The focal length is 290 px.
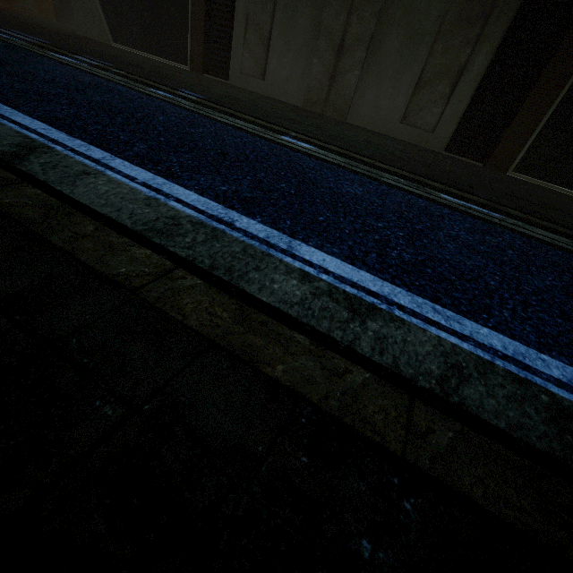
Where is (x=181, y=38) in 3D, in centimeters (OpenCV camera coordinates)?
(-386, -908, 1051)

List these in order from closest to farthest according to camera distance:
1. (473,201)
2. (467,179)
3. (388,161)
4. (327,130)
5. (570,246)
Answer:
(570,246) < (473,201) < (388,161) < (467,179) < (327,130)

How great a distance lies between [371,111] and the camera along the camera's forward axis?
8.80 meters

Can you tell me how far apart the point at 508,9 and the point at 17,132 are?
9.98 metres

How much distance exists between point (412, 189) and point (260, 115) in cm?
381

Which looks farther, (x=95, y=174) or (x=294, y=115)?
(x=294, y=115)

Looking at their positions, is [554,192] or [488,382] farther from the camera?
[554,192]

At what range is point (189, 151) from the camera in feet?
10.3

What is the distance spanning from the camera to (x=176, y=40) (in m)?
10.6

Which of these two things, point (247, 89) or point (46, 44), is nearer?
point (46, 44)

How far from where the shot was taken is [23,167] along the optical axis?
6.70 feet

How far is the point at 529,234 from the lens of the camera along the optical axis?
3.70 metres

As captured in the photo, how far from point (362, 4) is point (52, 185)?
9.69 metres

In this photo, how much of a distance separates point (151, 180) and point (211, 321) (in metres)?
1.65

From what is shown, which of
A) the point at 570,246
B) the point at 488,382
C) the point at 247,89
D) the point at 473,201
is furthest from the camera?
the point at 247,89

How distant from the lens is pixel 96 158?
2.39 metres

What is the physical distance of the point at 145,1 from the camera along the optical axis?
10.5m

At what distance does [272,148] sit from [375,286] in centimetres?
318

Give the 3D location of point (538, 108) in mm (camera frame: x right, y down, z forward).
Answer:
(6299, -4442, 7160)

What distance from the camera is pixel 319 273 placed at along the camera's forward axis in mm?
1787

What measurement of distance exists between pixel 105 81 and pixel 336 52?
6528mm

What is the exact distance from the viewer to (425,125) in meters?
8.30

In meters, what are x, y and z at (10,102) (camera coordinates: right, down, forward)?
(-2.93, -1.95, 3.04)
